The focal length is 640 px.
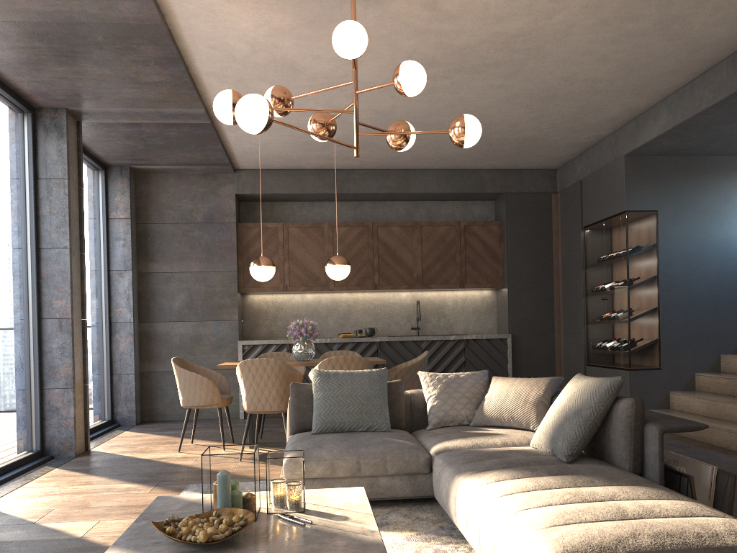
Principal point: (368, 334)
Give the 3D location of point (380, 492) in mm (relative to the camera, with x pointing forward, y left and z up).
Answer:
(3612, -67, -898)

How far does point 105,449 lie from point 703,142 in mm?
6330

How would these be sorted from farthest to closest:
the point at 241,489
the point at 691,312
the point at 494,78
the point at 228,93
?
the point at 691,312 → the point at 494,78 → the point at 228,93 → the point at 241,489

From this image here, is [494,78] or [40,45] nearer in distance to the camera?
[40,45]

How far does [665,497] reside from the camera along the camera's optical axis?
95.6 inches

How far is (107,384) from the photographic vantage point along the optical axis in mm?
7281

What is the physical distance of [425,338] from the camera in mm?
7898

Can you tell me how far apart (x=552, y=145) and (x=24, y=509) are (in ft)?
20.1

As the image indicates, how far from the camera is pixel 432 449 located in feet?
12.3

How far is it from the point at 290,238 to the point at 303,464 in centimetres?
580

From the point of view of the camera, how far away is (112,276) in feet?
24.1

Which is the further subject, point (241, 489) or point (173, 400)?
point (173, 400)

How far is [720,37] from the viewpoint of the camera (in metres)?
4.52

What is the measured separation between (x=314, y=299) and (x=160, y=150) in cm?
266

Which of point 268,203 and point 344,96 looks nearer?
point 344,96

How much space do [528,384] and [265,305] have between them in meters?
4.83

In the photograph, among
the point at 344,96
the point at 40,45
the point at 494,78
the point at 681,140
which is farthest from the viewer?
the point at 681,140

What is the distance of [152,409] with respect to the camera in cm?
771

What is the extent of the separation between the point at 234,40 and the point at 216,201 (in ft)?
11.6

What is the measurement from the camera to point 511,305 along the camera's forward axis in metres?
8.09

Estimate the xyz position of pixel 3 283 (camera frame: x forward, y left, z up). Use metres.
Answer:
(4.89, 2.81, 0.40)

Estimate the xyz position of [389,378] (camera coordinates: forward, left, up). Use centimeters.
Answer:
(571, -18, -39)

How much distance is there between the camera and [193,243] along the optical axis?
775cm
